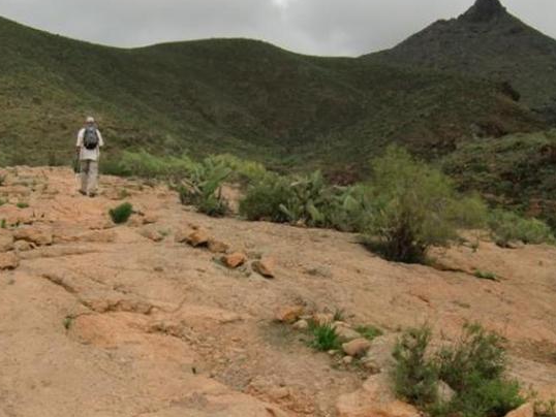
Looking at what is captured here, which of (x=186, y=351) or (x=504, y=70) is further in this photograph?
(x=504, y=70)

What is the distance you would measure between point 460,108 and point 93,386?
38.5 meters

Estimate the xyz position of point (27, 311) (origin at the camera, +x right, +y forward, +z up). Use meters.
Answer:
(-2.20, 5.47, -0.90)

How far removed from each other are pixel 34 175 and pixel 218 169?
3.92m

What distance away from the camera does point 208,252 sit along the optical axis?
25.9ft

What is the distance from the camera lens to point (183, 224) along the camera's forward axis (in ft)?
30.2

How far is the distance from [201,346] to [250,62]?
190 feet

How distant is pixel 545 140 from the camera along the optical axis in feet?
94.7

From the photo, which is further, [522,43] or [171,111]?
[522,43]

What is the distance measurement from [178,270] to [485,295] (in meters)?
4.05

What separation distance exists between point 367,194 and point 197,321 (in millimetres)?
6129

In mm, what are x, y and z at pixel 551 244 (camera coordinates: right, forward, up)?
(5594, 14511, -777)

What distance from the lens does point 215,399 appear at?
4.59m

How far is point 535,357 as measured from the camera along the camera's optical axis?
6776 millimetres

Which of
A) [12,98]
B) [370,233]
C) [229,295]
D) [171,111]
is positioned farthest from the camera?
[171,111]

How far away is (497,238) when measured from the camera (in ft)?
43.0

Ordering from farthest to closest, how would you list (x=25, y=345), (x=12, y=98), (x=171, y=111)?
1. (x=171, y=111)
2. (x=12, y=98)
3. (x=25, y=345)

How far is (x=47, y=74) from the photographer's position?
35.9 metres

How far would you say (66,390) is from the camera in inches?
172

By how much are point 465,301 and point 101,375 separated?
16.3 ft

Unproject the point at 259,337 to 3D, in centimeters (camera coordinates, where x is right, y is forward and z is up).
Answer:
(-17, 579, -115)

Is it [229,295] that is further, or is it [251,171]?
[251,171]

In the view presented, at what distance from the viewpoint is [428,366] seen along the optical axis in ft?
16.6
